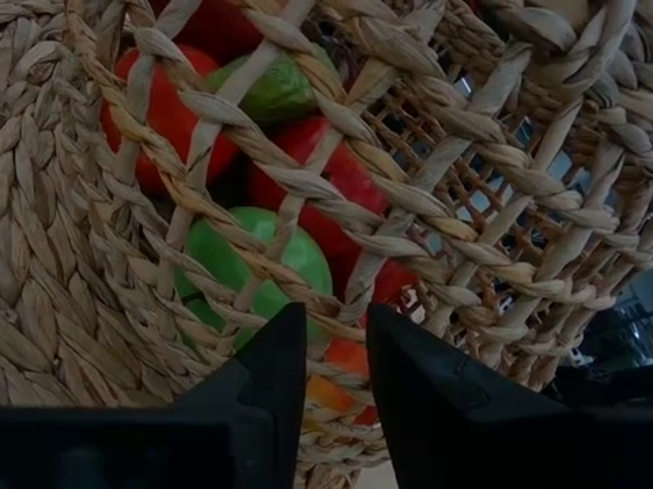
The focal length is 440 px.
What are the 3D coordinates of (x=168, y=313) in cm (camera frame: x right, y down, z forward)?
(-5.7, 2.5, 15.6)

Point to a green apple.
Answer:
(287,260)

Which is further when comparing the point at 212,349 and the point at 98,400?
the point at 98,400

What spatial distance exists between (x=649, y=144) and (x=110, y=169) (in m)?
0.160

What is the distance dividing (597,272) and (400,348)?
4.06 inches

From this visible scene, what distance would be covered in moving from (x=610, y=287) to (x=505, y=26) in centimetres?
10.2

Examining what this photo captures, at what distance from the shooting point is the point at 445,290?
0.127 meters

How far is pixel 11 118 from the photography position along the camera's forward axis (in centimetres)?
21.4

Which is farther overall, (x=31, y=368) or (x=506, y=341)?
(x=31, y=368)

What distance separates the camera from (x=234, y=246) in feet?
0.409

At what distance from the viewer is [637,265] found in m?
0.157

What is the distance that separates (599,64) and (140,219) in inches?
5.33

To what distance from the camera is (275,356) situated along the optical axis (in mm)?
73

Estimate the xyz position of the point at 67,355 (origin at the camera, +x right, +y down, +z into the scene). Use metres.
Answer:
(-0.113, 0.048, 0.183)

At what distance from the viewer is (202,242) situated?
0.463ft

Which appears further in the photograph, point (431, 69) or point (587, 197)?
point (587, 197)

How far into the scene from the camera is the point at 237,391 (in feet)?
0.202

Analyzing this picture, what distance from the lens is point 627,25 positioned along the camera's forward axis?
10.4 centimetres
